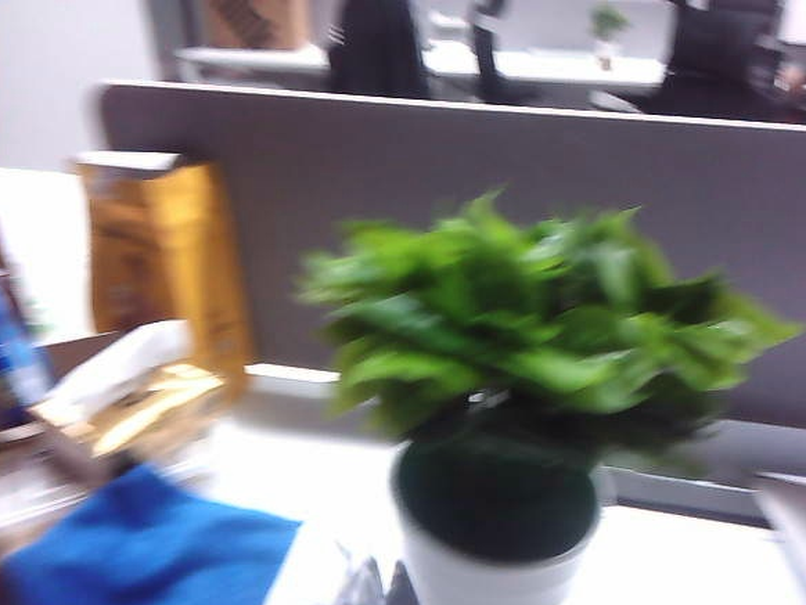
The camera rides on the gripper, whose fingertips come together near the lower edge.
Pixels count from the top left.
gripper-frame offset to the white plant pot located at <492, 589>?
3.8 centimeters right / 24.8 centimeters down / 20.0 centimeters forward
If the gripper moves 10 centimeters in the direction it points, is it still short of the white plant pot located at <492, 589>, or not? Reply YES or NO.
YES
